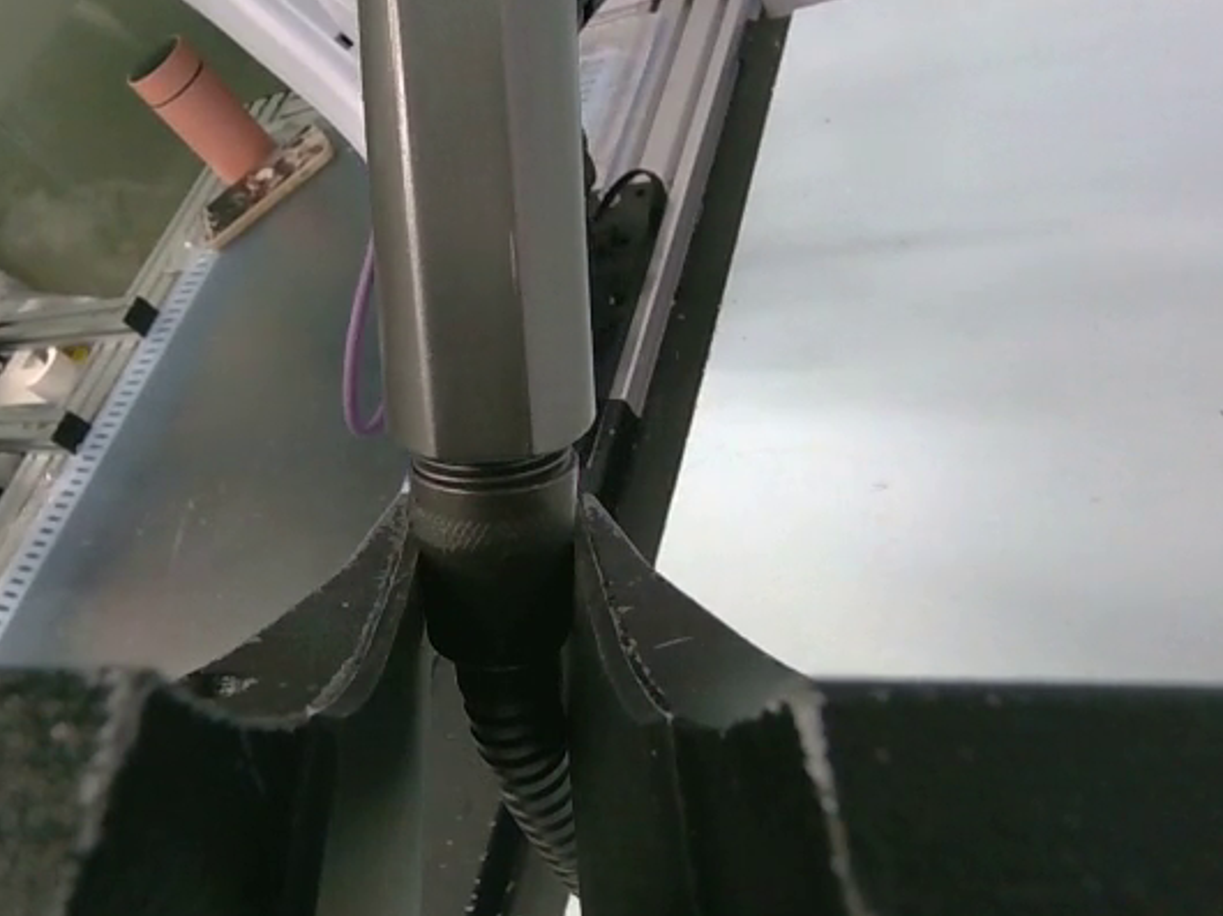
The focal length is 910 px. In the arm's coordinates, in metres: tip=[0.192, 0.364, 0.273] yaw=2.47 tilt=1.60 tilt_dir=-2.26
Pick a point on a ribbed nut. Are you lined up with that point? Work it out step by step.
Ribbed nut: at (494, 531)
Spot straight below the gripper: (834, 863)
Offset right in the picture ≈ 0.011 m (as if seen from straight overhead; perspective puts the point's pixel left of the landing spot)
Offset up in the picture ≈ -0.022 m (as if seen from straight overhead; perspective puts the point's pixel above the landing spot)
Picture right, in the arm's axes = (cos(yaw), sin(yaw)) = (cos(2.47), sin(2.47)) = (-0.783, 0.622)
Picture up, in the arm's axes = (-sin(yaw), cos(yaw)) = (-0.622, -0.783)
Move = offset right × picture right + offset up × picture up = 0.011 × (-0.783, 0.622) + (-0.022) × (-0.622, -0.783) = (0.005, 0.024) m
Goal = tip + move = (0.192, 0.364) + (0.005, 0.024) = (0.197, 0.388) m
Distance to move = √(0.005² + 0.024²) = 0.025 m
Lined up (within 0.02 m)? 0.025 ≥ 0.02, so no
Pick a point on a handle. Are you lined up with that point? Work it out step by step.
Handle: at (464, 144)
Spot straight below the gripper: (834, 863)
Offset right in the picture ≈ 0.027 m (as if seen from straight overhead; perspective puts the point's pixel left of the landing spot)
Offset up in the picture ≈ 0.005 m
Picture right, in the arm's axes = (cos(yaw), sin(yaw)) = (cos(2.47), sin(2.47)) = (-0.783, 0.622)
Picture up, in the arm's axes = (-sin(yaw), cos(yaw)) = (-0.622, -0.783)
Move = offset right × picture right + offset up × picture up = 0.027 × (-0.783, 0.622) + 0.005 × (-0.622, -0.783) = (-0.024, 0.013) m
Goal = tip + move = (0.192, 0.364) + (-0.024, 0.013) = (0.168, 0.377) m
Distance to move = √((-0.024)² + 0.013²) = 0.027 m
Lined up (within 0.02 m)? 0.027 ≥ 0.02, so no
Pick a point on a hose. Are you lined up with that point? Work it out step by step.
Hose: at (534, 769)
Spot straight below the gripper: (834, 863)
Offset right in the picture ≈ 0.000 m
Offset up in the picture ≈ -0.041 m (as if seen from straight overhead; perspective puts the point's pixel above the landing spot)
Picture right, in the arm's axes = (cos(yaw), sin(yaw)) = (cos(2.47), sin(2.47)) = (-0.783, 0.622)
Picture up, in the arm's axes = (-sin(yaw), cos(yaw)) = (-0.622, -0.783)
Move = offset right × picture right + offset up × picture up = 0.000 × (-0.783, 0.622) + (-0.041) × (-0.622, -0.783) = (0.026, 0.032) m
Goal = tip + move = (0.192, 0.364) + (0.026, 0.032) = (0.218, 0.396) m
Distance to move = √(0.026² + 0.032²) = 0.041 m
Lined up (within 0.02 m)? 0.041 ≥ 0.02, so no
